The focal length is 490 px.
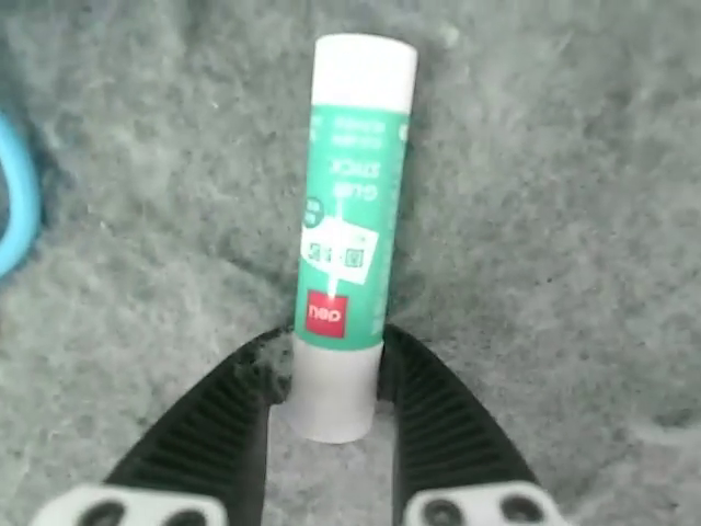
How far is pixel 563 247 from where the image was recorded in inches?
4.72

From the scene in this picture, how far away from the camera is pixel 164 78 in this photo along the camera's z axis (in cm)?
10.6

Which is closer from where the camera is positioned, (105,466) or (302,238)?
(302,238)

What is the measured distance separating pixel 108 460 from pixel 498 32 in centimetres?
13.9

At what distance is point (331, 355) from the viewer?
0.104 m

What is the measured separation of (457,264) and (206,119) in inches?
2.61

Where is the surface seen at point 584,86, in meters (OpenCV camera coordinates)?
(0.050, -0.040, 0.112)

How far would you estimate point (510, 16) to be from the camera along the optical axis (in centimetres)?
10.8

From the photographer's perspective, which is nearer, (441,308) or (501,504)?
(501,504)

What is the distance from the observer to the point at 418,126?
0.112 m

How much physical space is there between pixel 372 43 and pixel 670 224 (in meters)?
0.085

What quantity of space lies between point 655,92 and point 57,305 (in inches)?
5.77

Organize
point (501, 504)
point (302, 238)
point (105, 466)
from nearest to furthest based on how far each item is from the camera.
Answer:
point (501, 504) → point (302, 238) → point (105, 466)

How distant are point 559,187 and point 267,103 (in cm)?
7.0

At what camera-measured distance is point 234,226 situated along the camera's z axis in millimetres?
114

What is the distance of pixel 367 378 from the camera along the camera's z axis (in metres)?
0.108

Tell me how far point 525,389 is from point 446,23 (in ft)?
0.295

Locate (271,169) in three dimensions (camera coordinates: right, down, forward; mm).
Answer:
(-20, -21, 112)

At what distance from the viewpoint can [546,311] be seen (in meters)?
0.123

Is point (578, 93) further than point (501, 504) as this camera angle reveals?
Yes

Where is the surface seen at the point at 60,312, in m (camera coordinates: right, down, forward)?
(-0.070, 0.012, 0.116)

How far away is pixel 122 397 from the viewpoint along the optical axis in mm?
122

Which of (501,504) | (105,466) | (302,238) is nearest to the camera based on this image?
(501,504)
